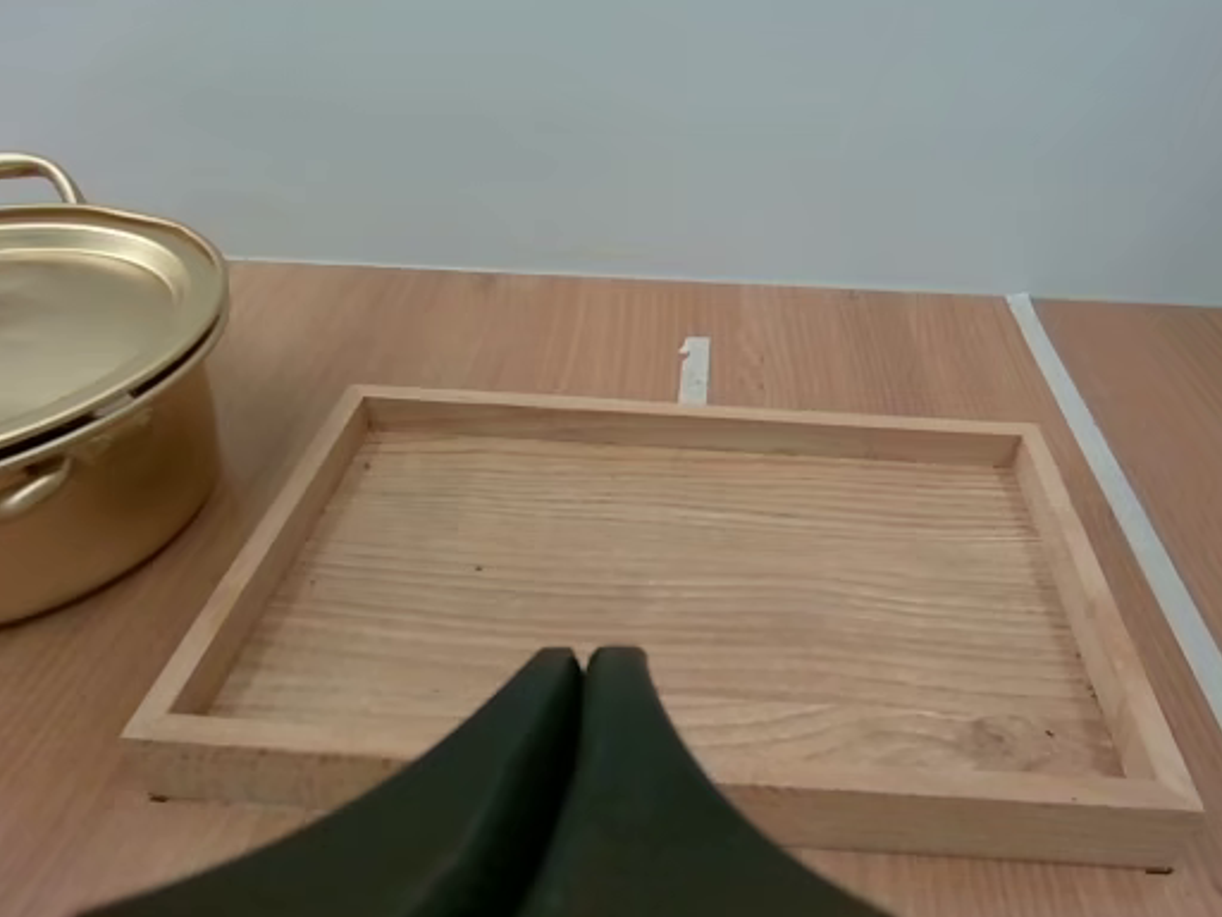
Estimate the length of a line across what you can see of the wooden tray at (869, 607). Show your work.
True size ~ 25.8 cm
Edges: (216, 594), (1131, 648)
Size in pixels = sqrt((1131 - 216)**2 + (648 - 594)**2) = 917 px
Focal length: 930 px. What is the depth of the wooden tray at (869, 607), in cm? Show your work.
Distance from the camera = focal length * true size / size in pixels = 930 * 25.8 / 917 = 26.2 cm
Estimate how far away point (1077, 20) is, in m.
0.399
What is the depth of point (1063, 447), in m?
0.372
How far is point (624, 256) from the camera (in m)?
0.475
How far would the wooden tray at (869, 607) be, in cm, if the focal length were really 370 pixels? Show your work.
Distance from the camera = focal length * true size / size in pixels = 370 * 25.8 / 917 = 10.4 cm
